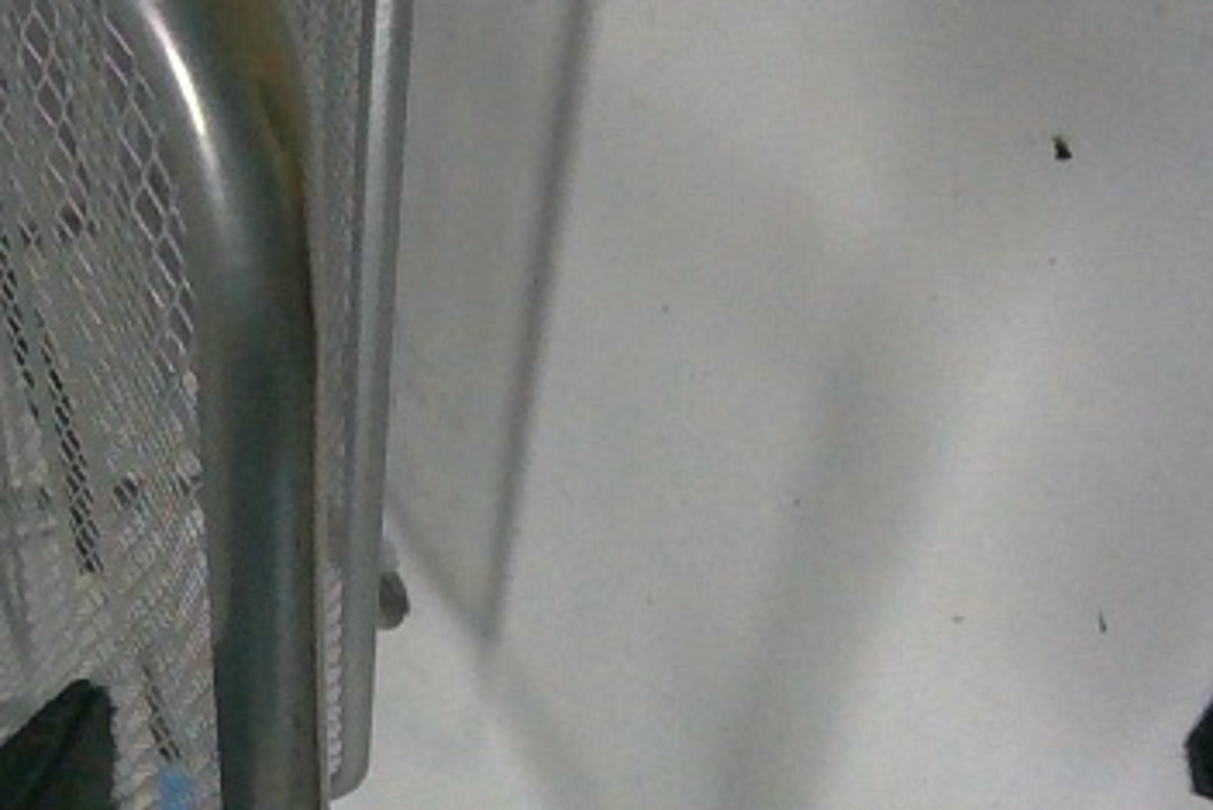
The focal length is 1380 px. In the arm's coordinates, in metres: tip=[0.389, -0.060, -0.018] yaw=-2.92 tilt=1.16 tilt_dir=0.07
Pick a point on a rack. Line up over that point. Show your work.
Rack: at (222, 329)
Going straight down, the gripper lands at: (605, 686)
Offset right in the picture ≈ 0.002 m
Offset up in the picture ≈ 0.032 m
Picture right, in the arm's axes = (cos(yaw), sin(yaw)) = (cos(-2.92), sin(-2.92)) = (-0.976, -0.220)
Picture up, in the arm's axes = (-sin(yaw), cos(yaw)) = (0.220, -0.976)
Move = offset right × picture right + offset up × picture up = 0.002 × (-0.976, -0.220) + 0.032 × (0.220, -0.976) = (0.005, -0.032) m
Goal = tip + move = (0.389, -0.060) + (0.005, -0.032) = (0.394, -0.092) m
Distance to move = √(0.005² + (-0.032)²) = 0.032 m
Lined up before the move (within 0.02 m)? 0.032 ≥ 0.02, so no
